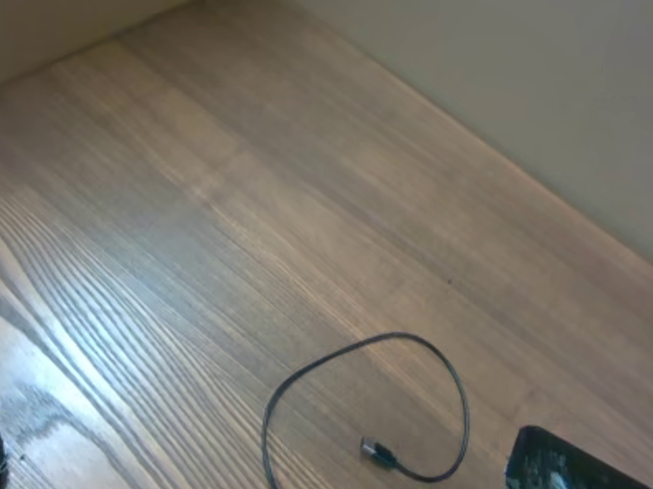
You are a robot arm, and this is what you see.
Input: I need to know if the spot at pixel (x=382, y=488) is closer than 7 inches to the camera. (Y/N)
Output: N
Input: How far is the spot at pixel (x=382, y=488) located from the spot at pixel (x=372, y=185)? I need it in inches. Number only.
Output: 13.3
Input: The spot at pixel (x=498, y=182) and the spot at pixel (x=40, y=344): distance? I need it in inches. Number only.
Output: 22.6
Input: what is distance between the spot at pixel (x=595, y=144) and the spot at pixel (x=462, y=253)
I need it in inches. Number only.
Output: 8.9
